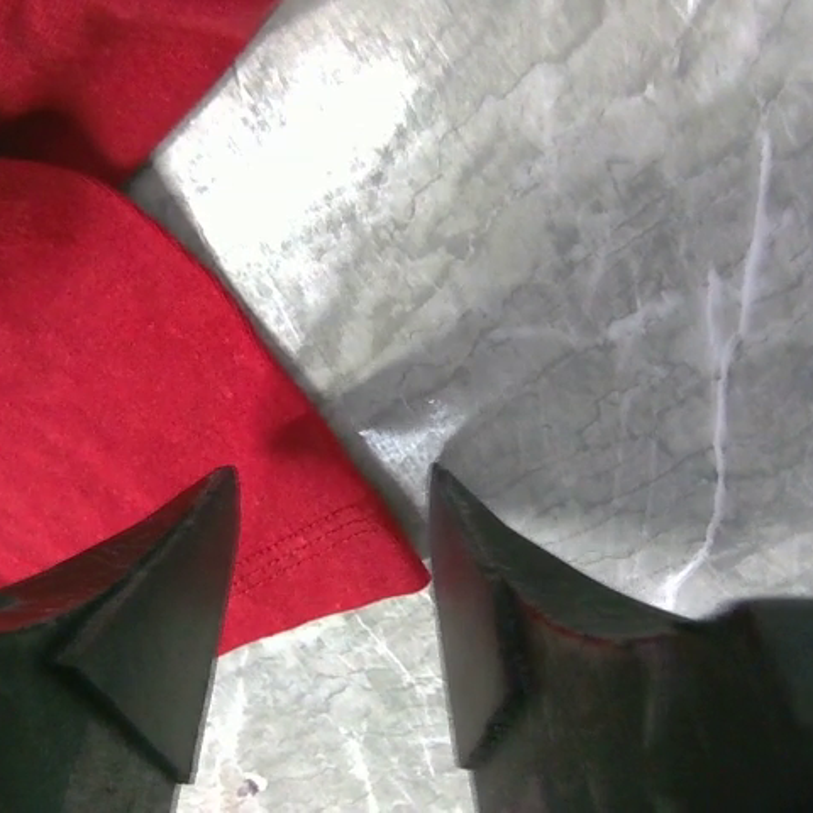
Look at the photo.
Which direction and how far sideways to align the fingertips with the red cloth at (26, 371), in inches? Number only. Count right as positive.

-3.2

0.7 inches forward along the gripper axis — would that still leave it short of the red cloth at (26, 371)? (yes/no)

yes

